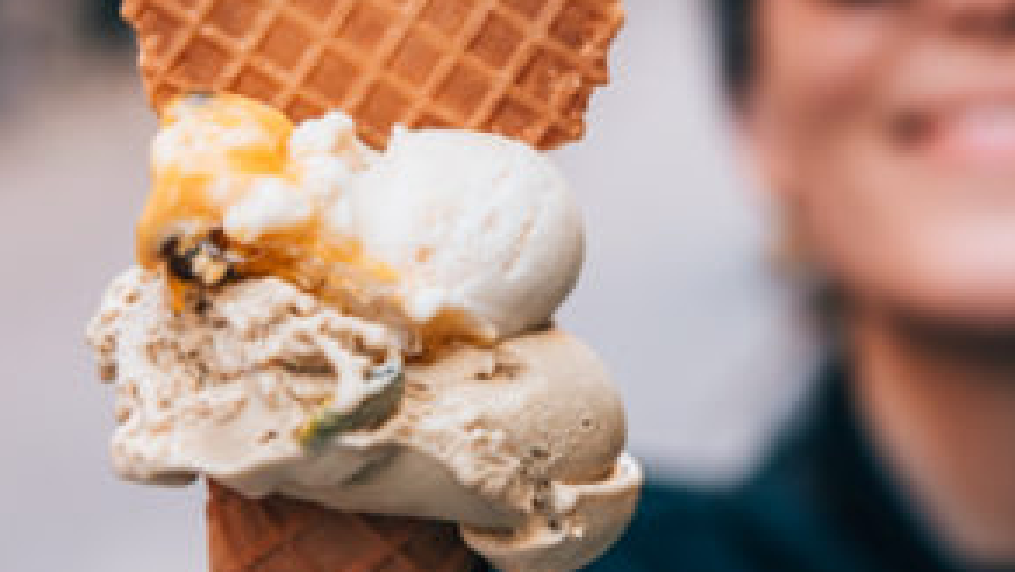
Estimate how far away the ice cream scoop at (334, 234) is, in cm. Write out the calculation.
Opposite edges: (145, 198), (581, 265)
Physical span ≈ 16.2 cm
Span in pixels = sqrt((581 - 145)^2 + (265 - 198)^2) = 441 px
Focal length ≈ 3060 px
Depth = focal length * physical span / span in pixels = 3060 * 16.2 / 441 = 112.4 cm
